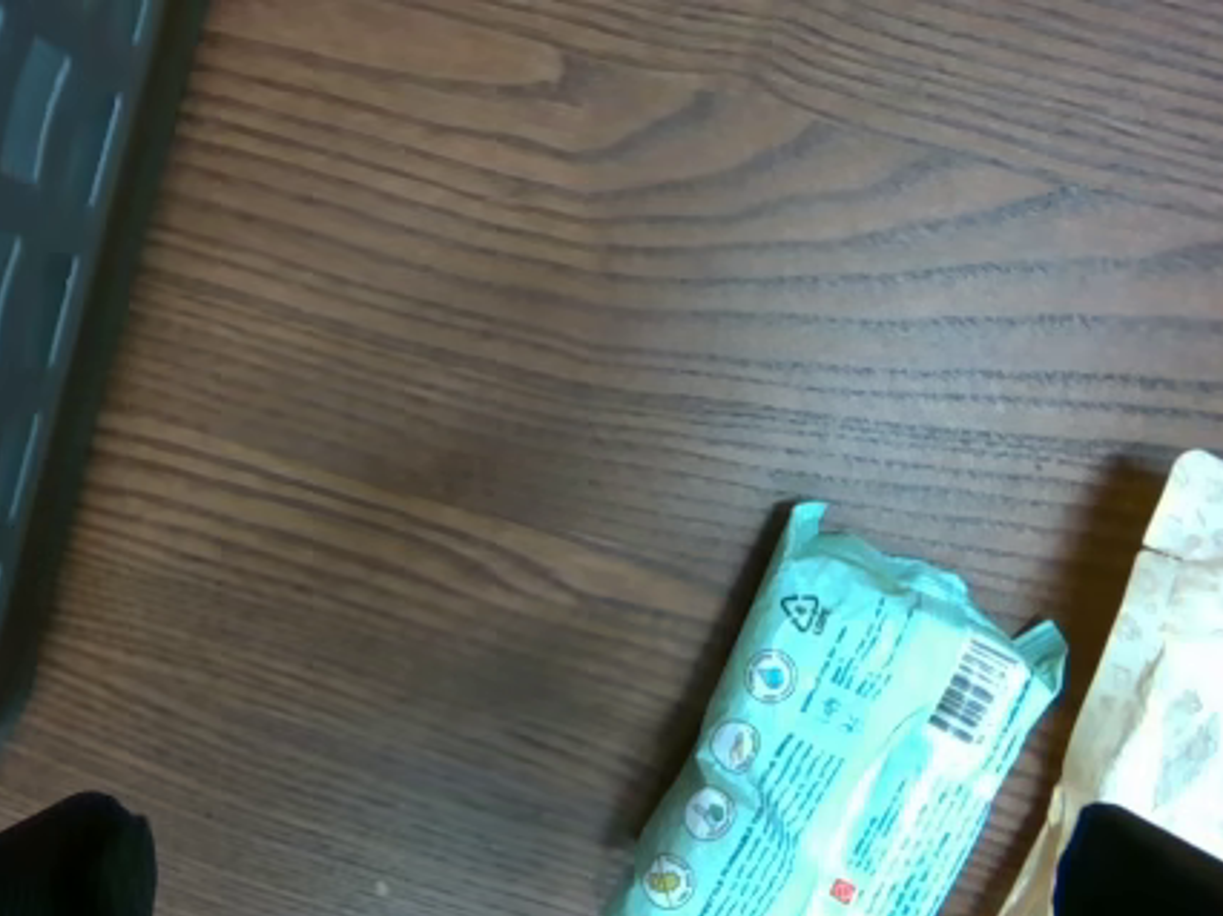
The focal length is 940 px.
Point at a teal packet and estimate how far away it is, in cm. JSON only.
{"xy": [808, 837], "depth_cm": 22.8}
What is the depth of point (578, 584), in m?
0.252
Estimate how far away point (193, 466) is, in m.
0.257
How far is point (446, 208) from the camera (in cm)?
24.7
